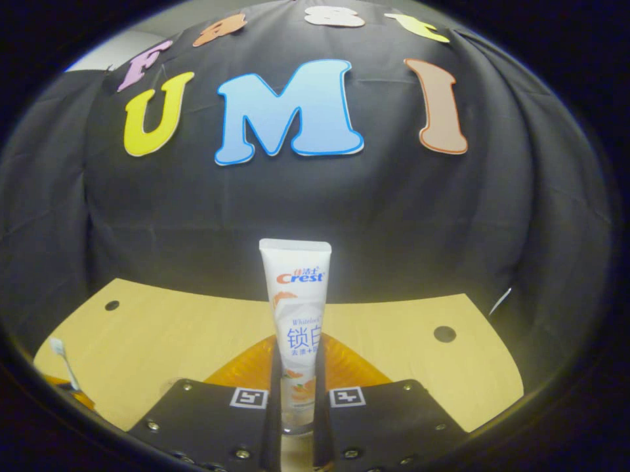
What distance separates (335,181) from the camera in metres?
0.430

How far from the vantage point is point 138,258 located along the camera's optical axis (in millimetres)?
536

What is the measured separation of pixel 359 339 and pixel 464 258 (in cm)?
37.7

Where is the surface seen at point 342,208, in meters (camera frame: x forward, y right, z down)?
(0.447, 0.060, -0.066)

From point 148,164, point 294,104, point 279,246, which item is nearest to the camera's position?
point 279,246

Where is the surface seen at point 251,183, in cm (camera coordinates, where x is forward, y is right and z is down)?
(44.9, -14.1, -13.7)

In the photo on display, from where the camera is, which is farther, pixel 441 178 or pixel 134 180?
pixel 134 180

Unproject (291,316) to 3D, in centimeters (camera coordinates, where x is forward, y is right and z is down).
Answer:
(10.8, -1.3, 5.0)

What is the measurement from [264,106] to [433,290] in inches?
26.84

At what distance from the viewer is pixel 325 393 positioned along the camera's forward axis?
67mm

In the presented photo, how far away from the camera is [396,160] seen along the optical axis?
403 mm

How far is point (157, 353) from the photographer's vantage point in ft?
0.844

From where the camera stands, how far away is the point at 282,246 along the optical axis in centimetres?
9.9

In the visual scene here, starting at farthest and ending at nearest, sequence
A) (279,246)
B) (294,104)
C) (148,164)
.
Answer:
(148,164)
(294,104)
(279,246)

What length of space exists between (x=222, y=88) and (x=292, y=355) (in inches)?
24.10

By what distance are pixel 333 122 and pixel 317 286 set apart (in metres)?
0.419

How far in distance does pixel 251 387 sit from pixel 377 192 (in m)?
0.435

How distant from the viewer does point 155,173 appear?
450mm

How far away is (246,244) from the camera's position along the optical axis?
488 millimetres

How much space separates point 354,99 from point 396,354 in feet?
1.923

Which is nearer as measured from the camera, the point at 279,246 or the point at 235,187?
the point at 279,246

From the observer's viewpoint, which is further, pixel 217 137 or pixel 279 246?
pixel 217 137

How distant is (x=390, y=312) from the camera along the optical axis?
17.09 inches
